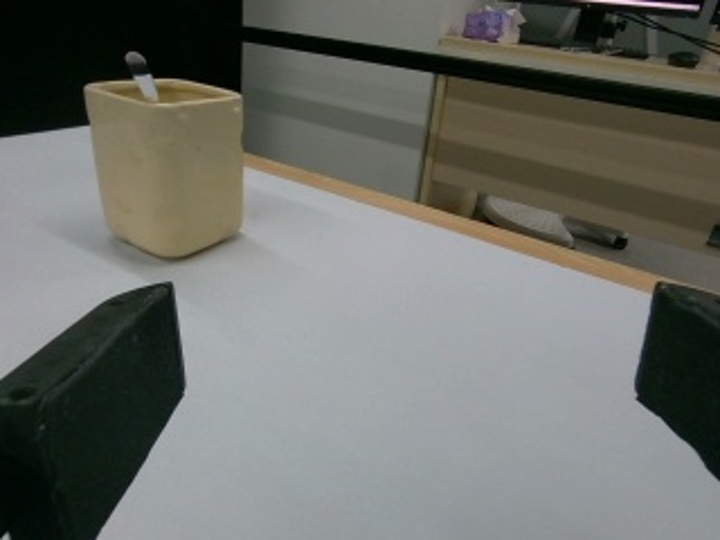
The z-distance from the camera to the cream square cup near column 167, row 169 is 30.9 centimeters.
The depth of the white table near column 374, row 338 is 28.9 centimeters.
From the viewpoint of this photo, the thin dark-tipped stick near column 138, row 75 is 27.7 centimeters away.
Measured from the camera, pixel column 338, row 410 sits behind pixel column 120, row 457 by 16.9 centimeters.
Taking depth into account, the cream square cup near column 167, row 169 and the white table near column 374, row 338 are 16.7 centimeters apart.
